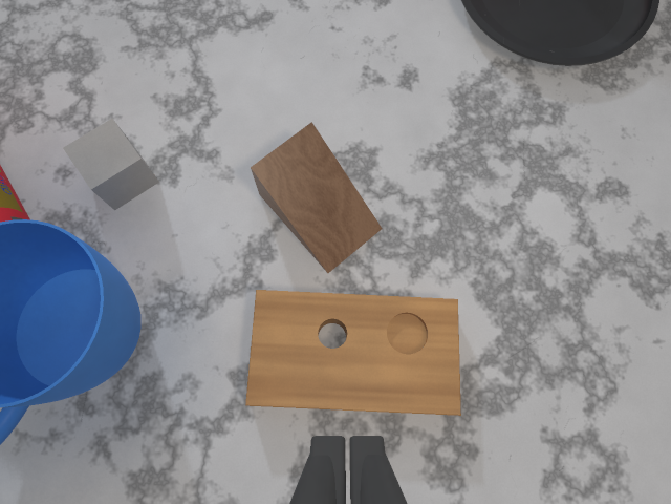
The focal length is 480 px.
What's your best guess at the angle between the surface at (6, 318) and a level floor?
77 degrees
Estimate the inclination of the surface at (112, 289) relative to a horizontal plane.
89 degrees
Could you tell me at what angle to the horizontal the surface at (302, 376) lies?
0 degrees
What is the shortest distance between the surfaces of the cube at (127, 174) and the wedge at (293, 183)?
61 millimeters
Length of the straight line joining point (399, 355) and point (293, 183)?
108 millimeters
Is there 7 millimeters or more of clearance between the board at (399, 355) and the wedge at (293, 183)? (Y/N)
Y
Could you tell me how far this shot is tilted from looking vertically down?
16 degrees
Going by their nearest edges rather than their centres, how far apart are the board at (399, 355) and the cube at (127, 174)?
94 millimeters
